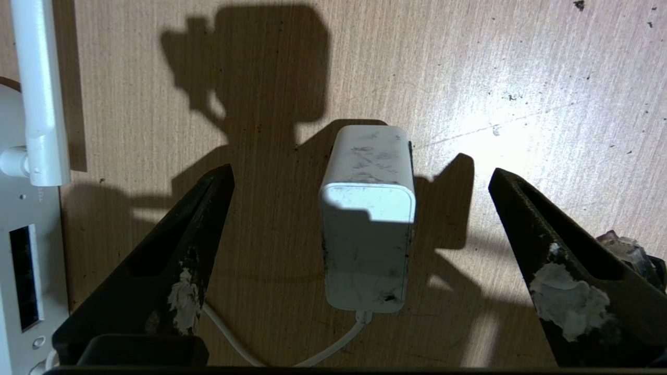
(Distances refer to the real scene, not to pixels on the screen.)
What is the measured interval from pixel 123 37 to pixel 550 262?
0.583 ft

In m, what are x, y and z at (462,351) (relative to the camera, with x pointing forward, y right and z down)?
(0.158, 0.060, 0.074)

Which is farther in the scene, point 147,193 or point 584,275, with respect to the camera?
point 147,193

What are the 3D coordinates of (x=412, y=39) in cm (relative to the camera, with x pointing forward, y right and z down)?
(12.9, 3.0, -5.9)

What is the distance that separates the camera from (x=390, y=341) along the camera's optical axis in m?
0.161

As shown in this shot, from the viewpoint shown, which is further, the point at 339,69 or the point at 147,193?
the point at 147,193

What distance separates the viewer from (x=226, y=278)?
0.536ft

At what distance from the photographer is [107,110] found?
5.92 inches

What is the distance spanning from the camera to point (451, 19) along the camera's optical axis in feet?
0.414

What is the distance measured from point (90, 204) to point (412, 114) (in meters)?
0.157

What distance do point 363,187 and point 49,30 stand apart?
0.148m

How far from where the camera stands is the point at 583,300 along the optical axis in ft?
0.247

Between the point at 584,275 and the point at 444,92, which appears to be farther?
the point at 444,92

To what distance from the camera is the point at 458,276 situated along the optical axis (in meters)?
0.150

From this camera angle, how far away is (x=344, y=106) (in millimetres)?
138

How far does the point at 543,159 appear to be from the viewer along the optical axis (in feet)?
0.440

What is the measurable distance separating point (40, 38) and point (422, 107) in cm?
15.5

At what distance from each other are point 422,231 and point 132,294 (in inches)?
4.38

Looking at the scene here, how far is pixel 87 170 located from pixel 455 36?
0.173 metres

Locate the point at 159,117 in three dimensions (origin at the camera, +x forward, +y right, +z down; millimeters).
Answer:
(148, -78, -33)

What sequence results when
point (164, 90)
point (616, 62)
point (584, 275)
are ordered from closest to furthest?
point (584, 275) → point (616, 62) → point (164, 90)

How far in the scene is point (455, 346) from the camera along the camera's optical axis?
0.158 meters

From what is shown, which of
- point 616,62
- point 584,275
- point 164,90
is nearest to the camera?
point 584,275
